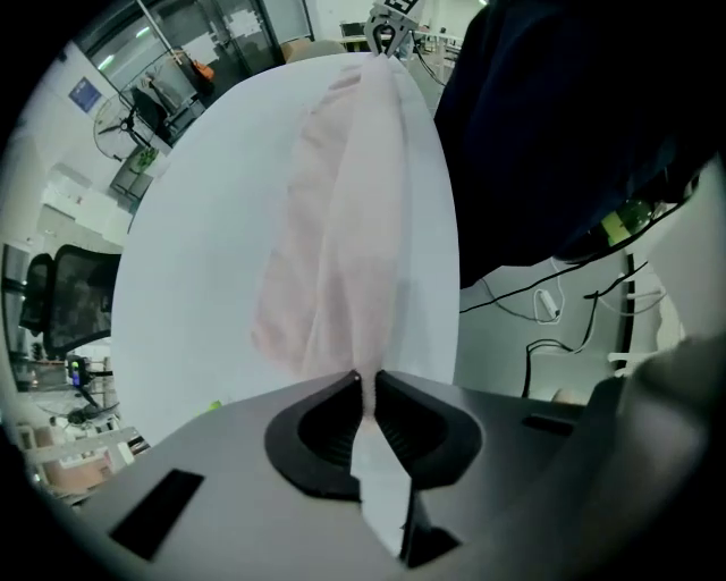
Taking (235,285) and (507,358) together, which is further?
(507,358)

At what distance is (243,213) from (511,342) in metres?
1.298

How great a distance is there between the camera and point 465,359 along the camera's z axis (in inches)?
33.58

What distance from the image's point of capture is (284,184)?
181 millimetres

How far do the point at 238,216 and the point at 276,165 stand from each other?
0.280ft

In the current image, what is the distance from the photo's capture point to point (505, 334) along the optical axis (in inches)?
33.21

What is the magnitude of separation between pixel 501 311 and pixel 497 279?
0.197 metres

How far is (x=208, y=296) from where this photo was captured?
0.510ft

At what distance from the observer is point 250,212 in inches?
6.84

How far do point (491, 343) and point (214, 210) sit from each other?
1.239 metres

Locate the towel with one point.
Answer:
(340, 249)

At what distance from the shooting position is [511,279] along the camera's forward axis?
2.910ft

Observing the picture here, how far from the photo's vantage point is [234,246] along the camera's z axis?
167 millimetres

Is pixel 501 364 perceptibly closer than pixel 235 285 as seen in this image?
No

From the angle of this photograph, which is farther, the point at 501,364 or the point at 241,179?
the point at 501,364

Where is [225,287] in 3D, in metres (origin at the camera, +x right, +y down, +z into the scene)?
(-0.154, -0.003, 0.161)

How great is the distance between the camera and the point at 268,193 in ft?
0.583

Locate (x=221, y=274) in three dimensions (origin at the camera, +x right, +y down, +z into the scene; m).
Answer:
(-0.162, -0.018, 0.162)
